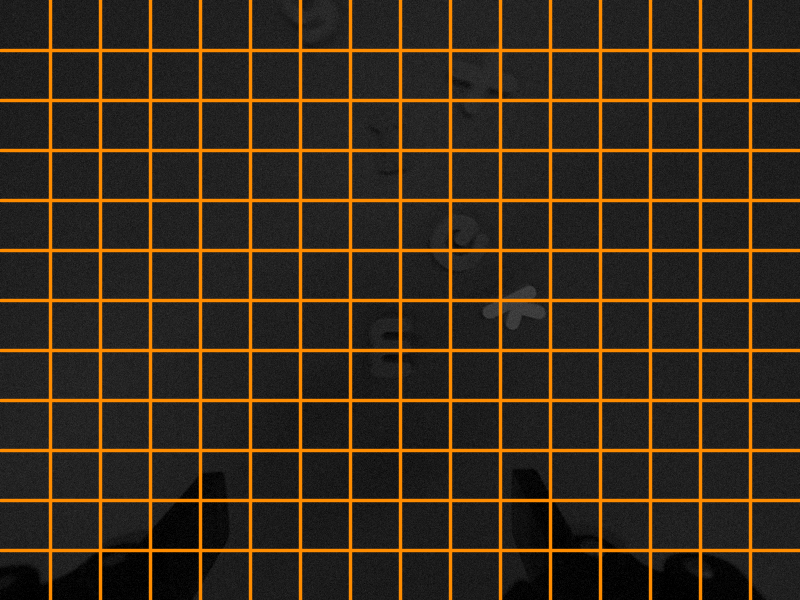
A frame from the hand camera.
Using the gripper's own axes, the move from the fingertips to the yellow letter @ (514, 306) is 7.8 cm right, 4.3 cm up and 12.6 cm forward.
